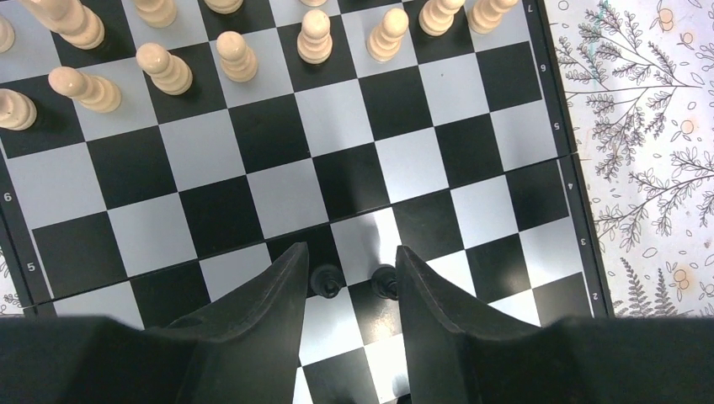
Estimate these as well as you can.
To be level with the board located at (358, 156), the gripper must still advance 5.1 centimeters.
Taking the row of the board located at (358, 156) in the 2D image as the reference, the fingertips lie below it.
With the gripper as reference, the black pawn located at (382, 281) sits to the right.
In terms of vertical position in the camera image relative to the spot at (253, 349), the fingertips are further up.
